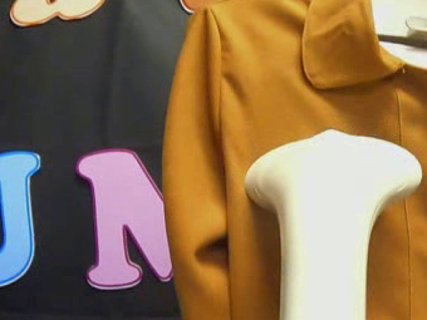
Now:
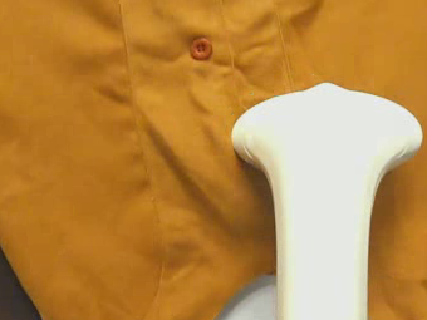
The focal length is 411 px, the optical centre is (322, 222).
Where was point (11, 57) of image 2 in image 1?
hidden
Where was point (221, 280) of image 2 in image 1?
out of view
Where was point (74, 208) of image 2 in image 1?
out of view
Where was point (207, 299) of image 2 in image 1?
out of view
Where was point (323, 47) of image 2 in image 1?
out of view
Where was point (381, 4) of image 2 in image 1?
out of view
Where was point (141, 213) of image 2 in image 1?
out of view
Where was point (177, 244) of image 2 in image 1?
out of view
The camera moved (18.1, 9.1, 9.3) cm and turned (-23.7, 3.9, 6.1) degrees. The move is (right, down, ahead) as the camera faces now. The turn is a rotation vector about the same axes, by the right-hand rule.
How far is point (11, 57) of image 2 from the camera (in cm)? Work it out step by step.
Match in image 1: hidden, so can't triangulate
Estimated depth ≈ 19.8 cm
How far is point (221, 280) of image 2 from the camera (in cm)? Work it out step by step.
Match in image 1: out of view, so can't triangulate
Estimated depth ≈ 29.6 cm
